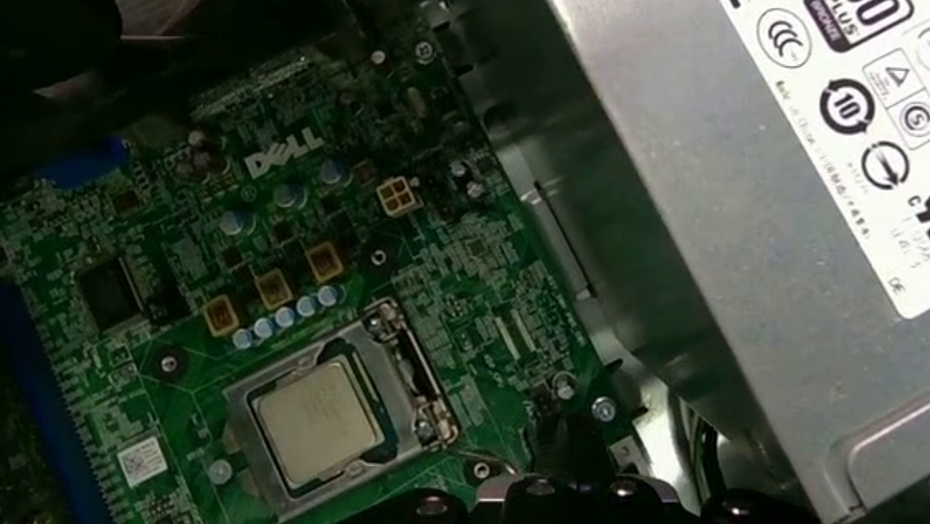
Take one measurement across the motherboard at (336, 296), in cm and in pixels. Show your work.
Actual span ≈ 16.2 cm
Edges: (69, 423), (522, 209)
Apparent span = √((522 - 69)² + (423 - 209)²) = 501 px
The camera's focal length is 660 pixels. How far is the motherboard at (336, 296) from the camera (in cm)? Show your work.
Distance from the camera = focal length · actual span / apparent span = 660 · 16.2 / 501 = 21.3 cm
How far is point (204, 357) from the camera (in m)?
0.212
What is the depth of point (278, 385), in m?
0.207
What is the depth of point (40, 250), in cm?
21.6
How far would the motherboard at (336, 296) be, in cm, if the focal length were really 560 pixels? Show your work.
Distance from the camera = focal length · actual span / apparent span = 560 · 16.2 / 501 = 18.1 cm
